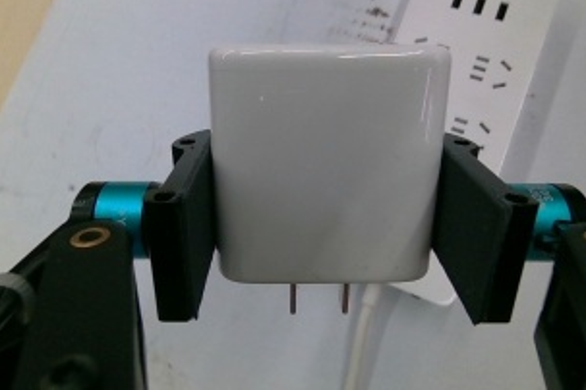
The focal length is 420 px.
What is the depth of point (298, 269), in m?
0.10
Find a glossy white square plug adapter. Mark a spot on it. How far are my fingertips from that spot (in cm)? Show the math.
Where the fingertips would meet: pixel (320, 165), depth ≈ 11.2 cm
Glossy white square plug adapter: pixel (329, 111), depth ≈ 8.5 cm
Ahead = object depth - fingertip depth = 8.5 - 11.2 = -2.7 cm
Right of the fingertips ≈ 0.0 cm
Down from the fingertips ≈ -1.2 cm
Distance = √(ahead² + right² + down²) = √((-2.7)² + 0.0² + (-1.2)²) = 3.0 cm
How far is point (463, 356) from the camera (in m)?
0.26
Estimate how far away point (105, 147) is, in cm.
32.4
